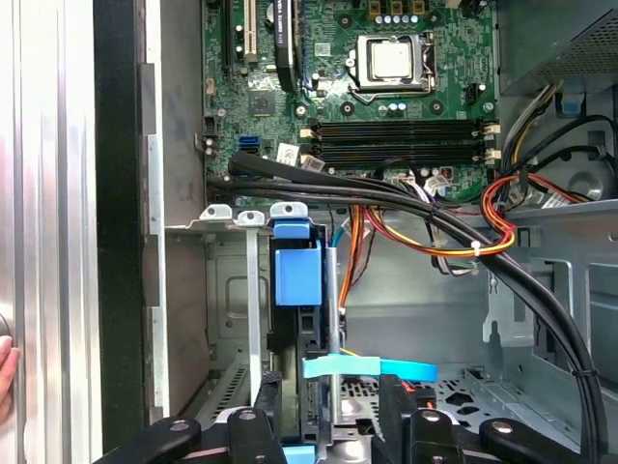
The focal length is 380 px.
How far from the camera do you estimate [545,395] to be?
26.6 cm

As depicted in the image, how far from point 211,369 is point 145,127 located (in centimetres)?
22.8

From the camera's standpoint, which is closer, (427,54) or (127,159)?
(127,159)

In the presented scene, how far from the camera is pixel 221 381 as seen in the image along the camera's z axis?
28.5cm

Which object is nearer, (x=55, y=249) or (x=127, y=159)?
(x=127, y=159)

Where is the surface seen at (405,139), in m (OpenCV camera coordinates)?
(0.079, -0.080, 0.314)

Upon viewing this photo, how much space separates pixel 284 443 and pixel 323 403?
26 millimetres

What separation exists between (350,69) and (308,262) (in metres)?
0.21

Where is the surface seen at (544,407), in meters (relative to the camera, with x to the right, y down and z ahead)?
(0.166, 0.121, 0.267)

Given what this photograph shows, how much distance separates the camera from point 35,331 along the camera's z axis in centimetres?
33.6

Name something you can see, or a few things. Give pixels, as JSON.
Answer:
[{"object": "light-blue flat cable", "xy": [372, 368]}]

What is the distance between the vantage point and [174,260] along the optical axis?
250mm

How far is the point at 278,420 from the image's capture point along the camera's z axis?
132 millimetres

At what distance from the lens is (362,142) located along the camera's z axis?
0.32 m

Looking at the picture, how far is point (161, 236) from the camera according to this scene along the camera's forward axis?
0.17m

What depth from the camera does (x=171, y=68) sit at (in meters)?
0.25

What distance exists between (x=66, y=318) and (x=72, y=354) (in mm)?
32

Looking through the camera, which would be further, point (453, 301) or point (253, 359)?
point (453, 301)
